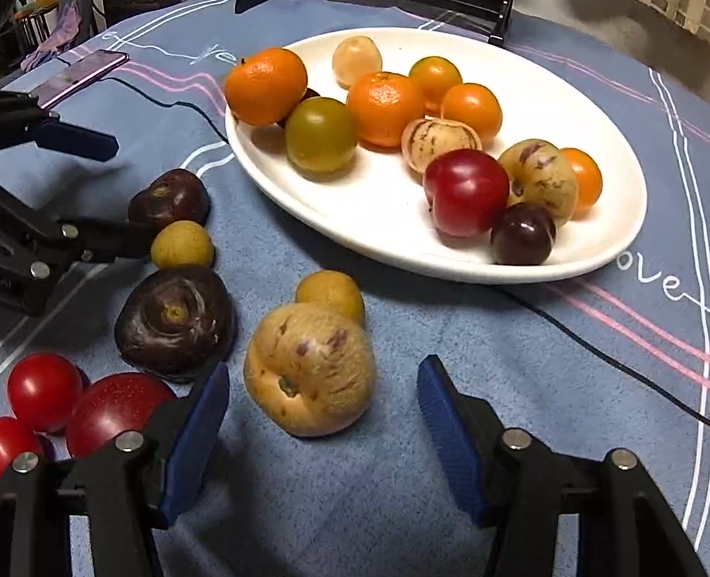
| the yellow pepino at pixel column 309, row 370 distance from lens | 0.103m |
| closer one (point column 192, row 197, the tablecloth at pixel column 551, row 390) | The tablecloth at pixel column 551, row 390 |
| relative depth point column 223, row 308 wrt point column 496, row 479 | 0.067m |
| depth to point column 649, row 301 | 0.161m |
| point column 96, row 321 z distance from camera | 0.143m |
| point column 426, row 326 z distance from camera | 0.153m |
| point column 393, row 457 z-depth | 0.123m |
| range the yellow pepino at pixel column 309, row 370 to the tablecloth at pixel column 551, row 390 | 0.097m |
